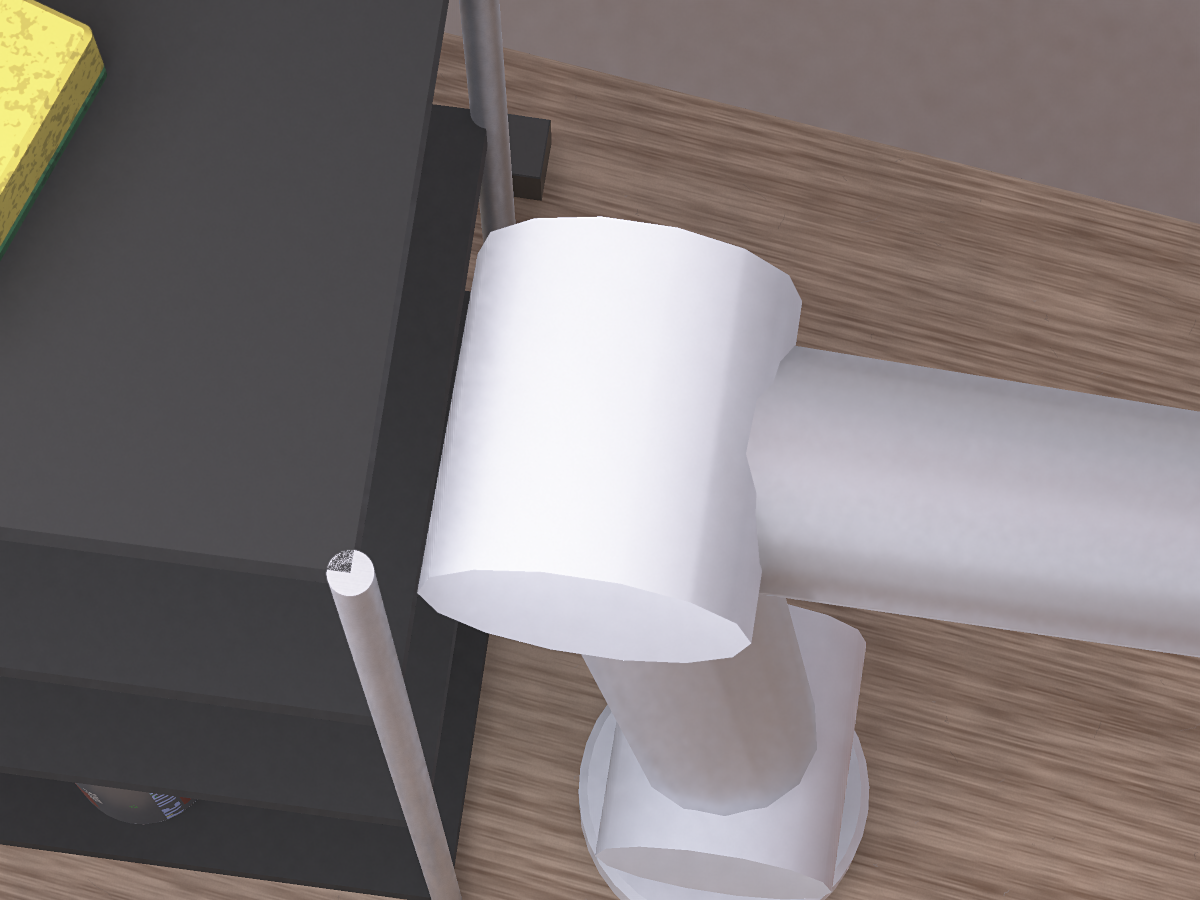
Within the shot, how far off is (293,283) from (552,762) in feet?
2.086

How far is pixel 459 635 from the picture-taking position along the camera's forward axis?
5.149 feet

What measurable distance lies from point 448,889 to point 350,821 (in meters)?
0.094

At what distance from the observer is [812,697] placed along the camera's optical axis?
1389mm

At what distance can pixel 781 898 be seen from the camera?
1.460m

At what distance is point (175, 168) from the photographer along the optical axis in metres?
0.978

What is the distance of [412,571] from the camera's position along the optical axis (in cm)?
115.5

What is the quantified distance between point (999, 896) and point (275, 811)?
13.35 inches

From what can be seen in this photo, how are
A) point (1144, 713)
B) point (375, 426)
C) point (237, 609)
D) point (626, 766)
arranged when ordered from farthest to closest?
point (1144, 713)
point (626, 766)
point (237, 609)
point (375, 426)

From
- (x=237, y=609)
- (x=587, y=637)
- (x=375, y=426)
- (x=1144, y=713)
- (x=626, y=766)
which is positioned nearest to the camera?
(x=375, y=426)

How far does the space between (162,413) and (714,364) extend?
16.3 cm

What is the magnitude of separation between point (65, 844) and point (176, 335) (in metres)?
0.630

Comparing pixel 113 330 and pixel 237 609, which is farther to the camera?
pixel 237 609

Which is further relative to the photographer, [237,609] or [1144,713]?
[1144,713]

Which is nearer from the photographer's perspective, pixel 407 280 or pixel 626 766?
pixel 407 280

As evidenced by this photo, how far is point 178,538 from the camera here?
946mm

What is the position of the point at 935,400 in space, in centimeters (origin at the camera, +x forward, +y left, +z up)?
(102.1, -10.3, 1.5)

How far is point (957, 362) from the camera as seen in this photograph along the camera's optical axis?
162.4cm

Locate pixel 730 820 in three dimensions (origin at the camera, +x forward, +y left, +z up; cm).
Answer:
(138.2, -5.4, -15.4)

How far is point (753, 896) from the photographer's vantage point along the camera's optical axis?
4.814ft

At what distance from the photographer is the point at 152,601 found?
115.2cm

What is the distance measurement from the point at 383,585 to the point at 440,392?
0.238ft

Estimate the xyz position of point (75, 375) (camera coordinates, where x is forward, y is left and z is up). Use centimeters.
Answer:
(96.0, 15.1, 2.1)
